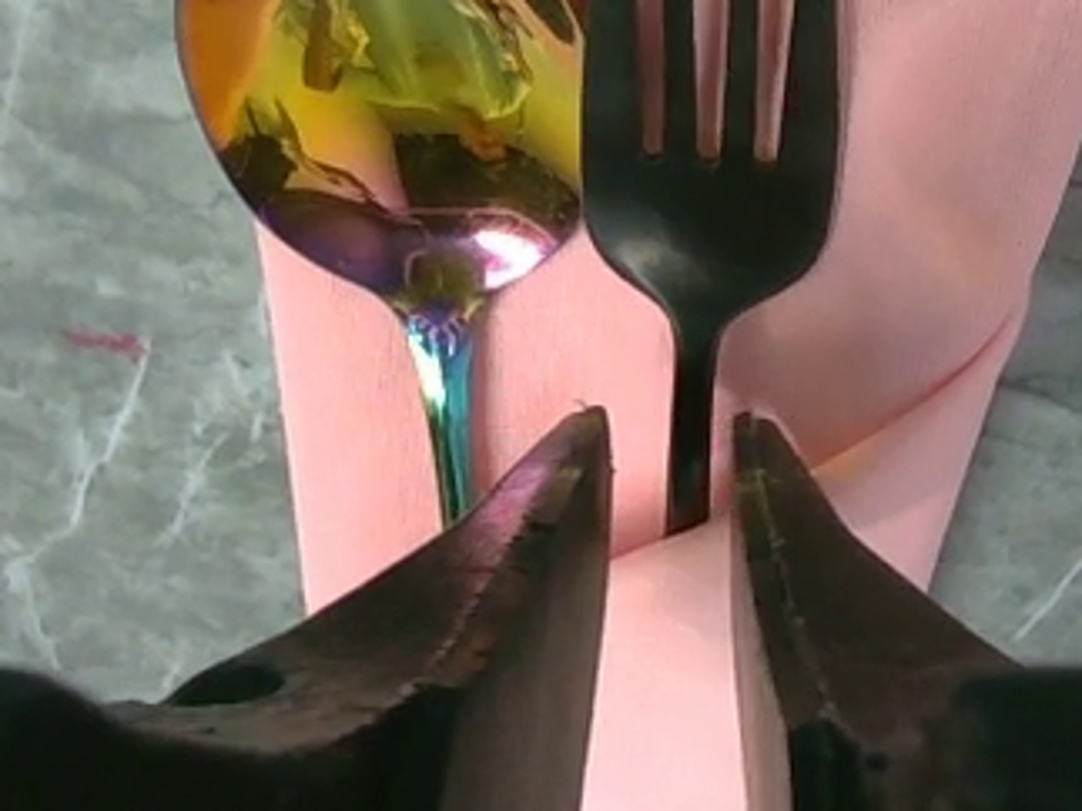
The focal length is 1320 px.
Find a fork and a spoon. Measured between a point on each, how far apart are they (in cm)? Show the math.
Fork: pixel (705, 229), depth ~ 13.3 cm
Spoon: pixel (376, 41), depth ~ 12.4 cm
Difference across the image ~ 3.6 cm
Depth difference = 13.3 - 12.4 = 0.9 cm
Straight-line distance = sqrt(difference across the image**2 + depth difference**2) = sqrt(3.6**2 + 0.9**2) = 3.7 cm
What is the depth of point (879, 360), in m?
0.144
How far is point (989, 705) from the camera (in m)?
0.036
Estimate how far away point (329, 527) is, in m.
0.187
